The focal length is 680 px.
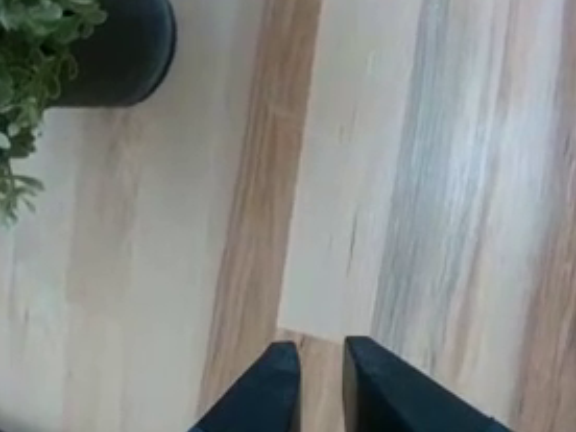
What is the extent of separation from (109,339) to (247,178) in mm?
117

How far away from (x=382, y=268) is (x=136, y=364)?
0.142m

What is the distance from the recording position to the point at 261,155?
30.7 cm

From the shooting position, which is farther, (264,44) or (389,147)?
(264,44)

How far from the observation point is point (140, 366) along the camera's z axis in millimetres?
339

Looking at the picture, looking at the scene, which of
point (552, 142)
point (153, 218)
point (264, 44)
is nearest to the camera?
point (552, 142)

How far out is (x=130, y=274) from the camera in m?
0.342

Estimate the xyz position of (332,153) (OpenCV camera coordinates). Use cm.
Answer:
(1.8, -2.6, 29.1)

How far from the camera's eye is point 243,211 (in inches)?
12.23

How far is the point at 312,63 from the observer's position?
296 mm

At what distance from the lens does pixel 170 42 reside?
32.7 centimetres

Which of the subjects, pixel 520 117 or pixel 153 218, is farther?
pixel 153 218

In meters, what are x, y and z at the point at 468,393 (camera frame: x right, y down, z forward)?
(0.070, 0.069, 0.263)

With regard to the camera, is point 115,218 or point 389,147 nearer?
point 389,147

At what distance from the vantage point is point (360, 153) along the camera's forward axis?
0.934ft

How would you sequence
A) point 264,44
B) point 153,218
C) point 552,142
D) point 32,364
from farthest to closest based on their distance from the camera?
point 32,364
point 153,218
point 264,44
point 552,142

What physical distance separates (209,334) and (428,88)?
14.9cm

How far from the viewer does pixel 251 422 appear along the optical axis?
73mm

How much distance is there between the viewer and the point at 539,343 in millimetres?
251

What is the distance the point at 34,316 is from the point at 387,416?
0.339m

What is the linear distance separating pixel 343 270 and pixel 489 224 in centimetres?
6.3

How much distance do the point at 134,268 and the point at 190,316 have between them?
0.042 meters

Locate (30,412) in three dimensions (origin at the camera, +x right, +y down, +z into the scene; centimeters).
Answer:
(-14.9, 11.3, 37.7)
